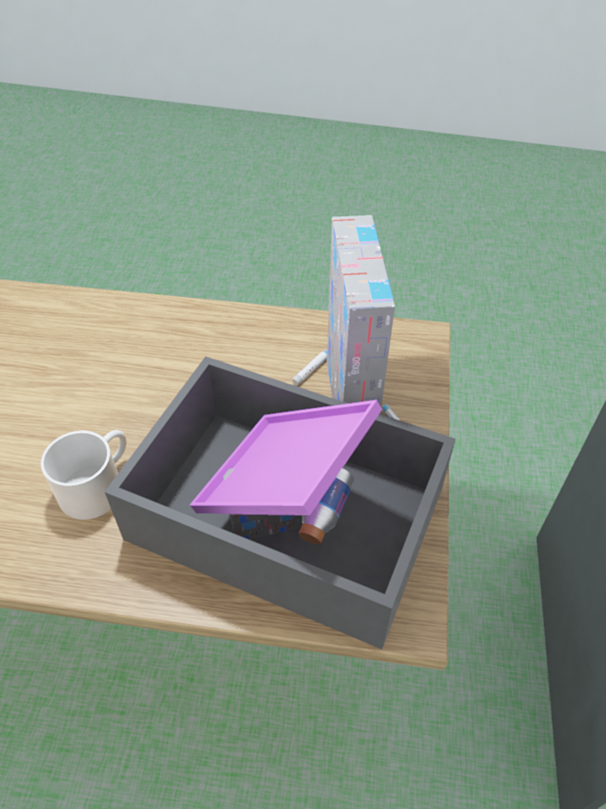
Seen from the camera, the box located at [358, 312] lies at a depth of thirty-four inches.
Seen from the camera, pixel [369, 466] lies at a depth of forty-one inches.
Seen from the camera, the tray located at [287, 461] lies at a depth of thirty-five inches.
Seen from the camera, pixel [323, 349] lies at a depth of forty-eight inches.
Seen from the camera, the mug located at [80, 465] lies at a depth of forty-one inches.
